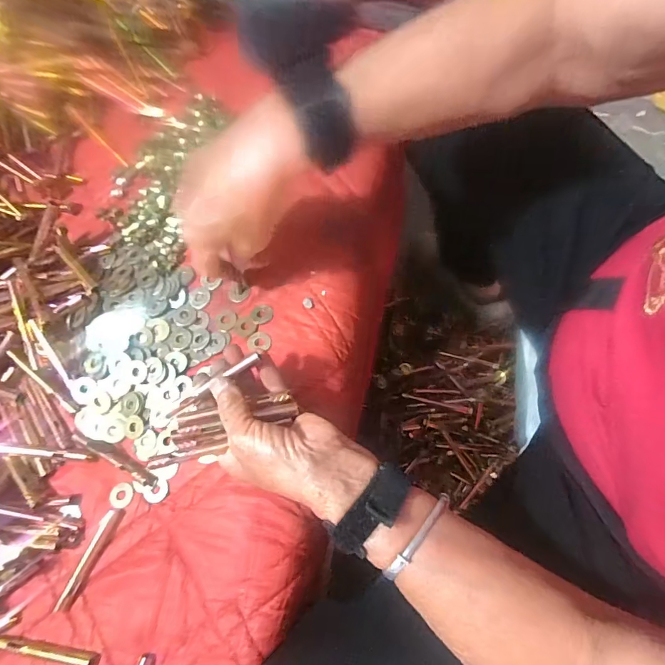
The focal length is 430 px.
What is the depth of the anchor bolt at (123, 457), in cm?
38.4
